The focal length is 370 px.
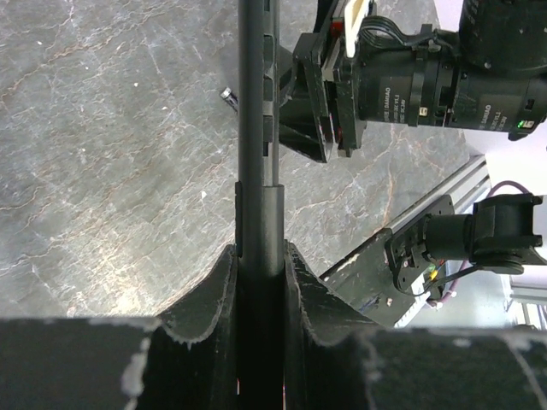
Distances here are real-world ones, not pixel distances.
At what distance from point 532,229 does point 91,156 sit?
44.2 centimetres

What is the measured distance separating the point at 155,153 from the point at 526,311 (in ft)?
2.896

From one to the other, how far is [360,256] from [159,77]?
0.953ft

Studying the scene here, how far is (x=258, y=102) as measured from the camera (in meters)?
0.098

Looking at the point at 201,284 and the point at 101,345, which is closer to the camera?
the point at 101,345

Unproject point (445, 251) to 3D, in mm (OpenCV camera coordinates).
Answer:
(228, 62, 491)

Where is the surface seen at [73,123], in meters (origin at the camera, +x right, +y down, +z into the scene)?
(-0.131, -0.054, 0.238)

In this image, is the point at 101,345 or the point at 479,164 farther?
the point at 479,164

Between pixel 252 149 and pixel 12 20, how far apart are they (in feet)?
0.715

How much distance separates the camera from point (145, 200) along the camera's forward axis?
0.876ft

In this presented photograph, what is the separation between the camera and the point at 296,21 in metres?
0.391

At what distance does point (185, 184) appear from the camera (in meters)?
0.290

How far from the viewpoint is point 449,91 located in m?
0.222

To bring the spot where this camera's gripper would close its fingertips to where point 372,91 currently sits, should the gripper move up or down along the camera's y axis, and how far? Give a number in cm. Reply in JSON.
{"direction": "up", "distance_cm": 9.2}

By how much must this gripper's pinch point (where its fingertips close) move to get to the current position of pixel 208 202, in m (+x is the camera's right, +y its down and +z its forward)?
(-0.049, -0.022, 0.153)

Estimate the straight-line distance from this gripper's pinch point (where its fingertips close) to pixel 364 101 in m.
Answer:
0.143

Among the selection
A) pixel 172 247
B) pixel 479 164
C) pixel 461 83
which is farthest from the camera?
pixel 479 164

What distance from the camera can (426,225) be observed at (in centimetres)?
51.0

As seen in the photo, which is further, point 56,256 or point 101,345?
point 56,256

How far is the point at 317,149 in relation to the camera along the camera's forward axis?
29.3cm

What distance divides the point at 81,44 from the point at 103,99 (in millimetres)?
38

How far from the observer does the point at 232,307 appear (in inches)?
3.70

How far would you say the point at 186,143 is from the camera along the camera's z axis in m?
0.293

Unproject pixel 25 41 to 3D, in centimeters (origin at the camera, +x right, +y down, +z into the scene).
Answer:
(-15.4, -10.1, 22.3)

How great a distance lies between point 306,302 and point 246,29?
0.072m

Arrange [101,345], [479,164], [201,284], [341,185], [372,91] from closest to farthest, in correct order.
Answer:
1. [101,345]
2. [201,284]
3. [372,91]
4. [341,185]
5. [479,164]

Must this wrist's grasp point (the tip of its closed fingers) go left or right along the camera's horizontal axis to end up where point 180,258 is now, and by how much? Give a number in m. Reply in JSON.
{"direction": "left", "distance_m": 0.067}
